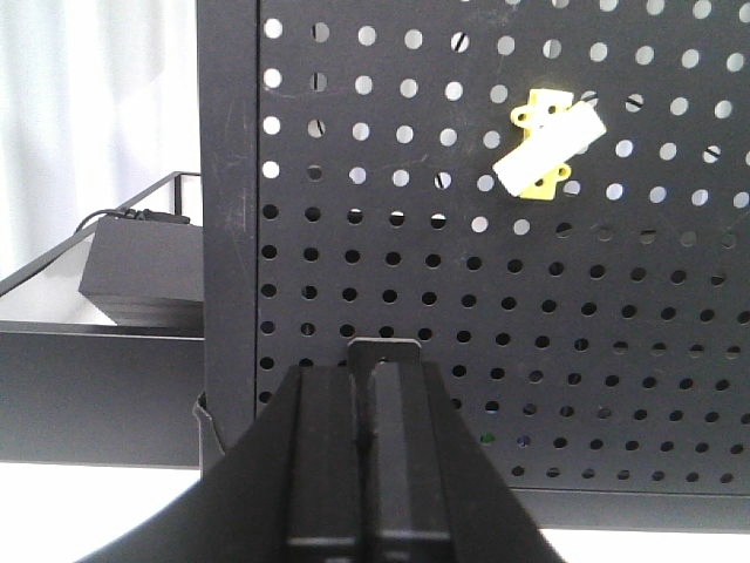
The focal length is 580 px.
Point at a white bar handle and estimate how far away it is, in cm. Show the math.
Location: (547, 148)
Edge pixels: (502, 181), (594, 111)
Apparent size = √((594 − 502)² + (181 − 111)²) = 116 px
Real size ≈ 3.7 cm
Distance from the camera = focal length × real size / apparent size = 580 × 3.7 / 116 = 18.5 cm
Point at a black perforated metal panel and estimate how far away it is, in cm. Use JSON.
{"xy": [227, 176], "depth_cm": 20.8}
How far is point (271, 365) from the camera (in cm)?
23.7
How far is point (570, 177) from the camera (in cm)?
21.0
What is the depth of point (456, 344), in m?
0.232
